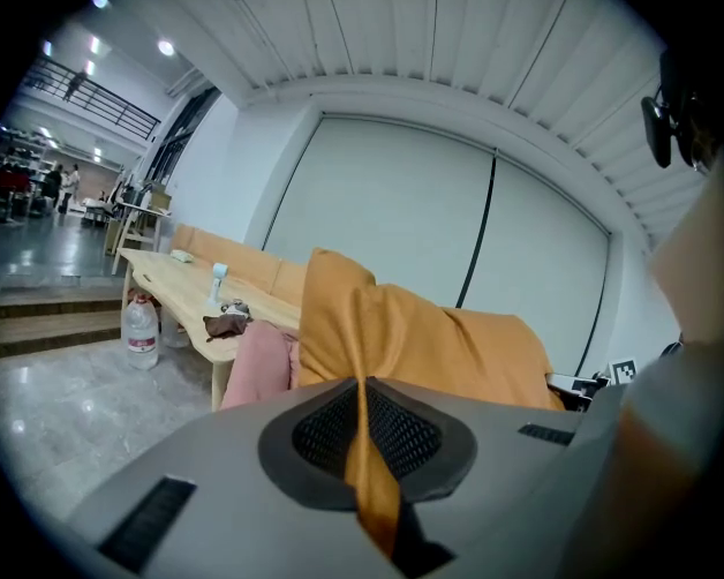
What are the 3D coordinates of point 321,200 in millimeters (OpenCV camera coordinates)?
(-352, -776, 1392)

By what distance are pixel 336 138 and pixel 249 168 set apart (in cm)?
87.3

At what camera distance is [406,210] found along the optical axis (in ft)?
4.179

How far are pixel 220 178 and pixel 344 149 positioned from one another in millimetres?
1327

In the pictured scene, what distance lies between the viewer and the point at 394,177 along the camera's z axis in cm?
128.7

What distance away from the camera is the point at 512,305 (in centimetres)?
111.7

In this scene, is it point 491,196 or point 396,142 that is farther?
point 396,142

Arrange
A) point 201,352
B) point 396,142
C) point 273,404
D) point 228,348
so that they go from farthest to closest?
point 396,142 → point 228,348 → point 201,352 → point 273,404

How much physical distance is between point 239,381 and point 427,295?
122.2 centimetres

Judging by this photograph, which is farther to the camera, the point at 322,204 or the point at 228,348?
the point at 322,204

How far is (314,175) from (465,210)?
1.333 m

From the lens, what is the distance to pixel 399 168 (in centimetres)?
127.9

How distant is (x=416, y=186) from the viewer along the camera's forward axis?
1257 millimetres

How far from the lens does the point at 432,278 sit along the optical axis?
4.070 ft

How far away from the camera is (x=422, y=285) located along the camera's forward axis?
1254mm

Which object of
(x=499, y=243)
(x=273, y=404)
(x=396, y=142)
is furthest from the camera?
(x=396, y=142)

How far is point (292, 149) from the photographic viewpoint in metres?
1.303

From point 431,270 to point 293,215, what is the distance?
126.5cm

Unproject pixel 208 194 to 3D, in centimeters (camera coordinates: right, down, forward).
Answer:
(-165.9, -104.2, 137.2)

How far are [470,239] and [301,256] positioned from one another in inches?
54.01

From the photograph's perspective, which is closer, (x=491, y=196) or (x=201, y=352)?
(x=201, y=352)

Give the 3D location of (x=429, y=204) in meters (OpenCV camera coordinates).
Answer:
(0.529, -0.666, 1.243)

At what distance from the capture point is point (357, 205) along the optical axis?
52.69 inches
